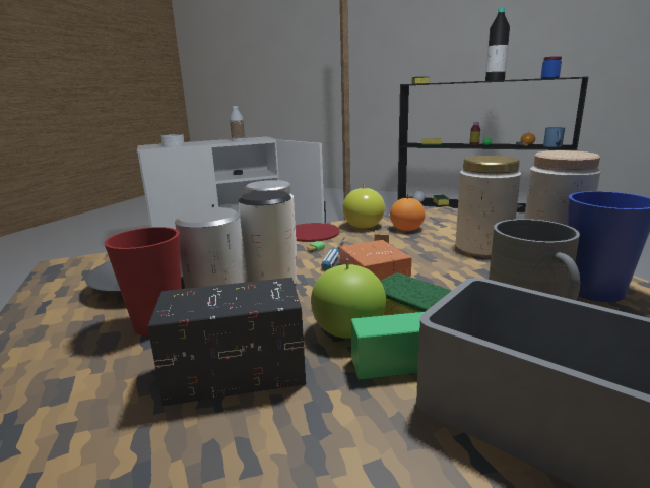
distance between point (539, 386) and the can at (267, 235):
33.7 cm
sensor-to-cup at (608, 241) distance:
46.8 cm
point (398, 383) farther than point (87, 444) by:
5.4 cm
depth at the can at (267, 235):
51.8 cm
camera-nearest of point (267, 218) and point (565, 364):
point (565, 364)
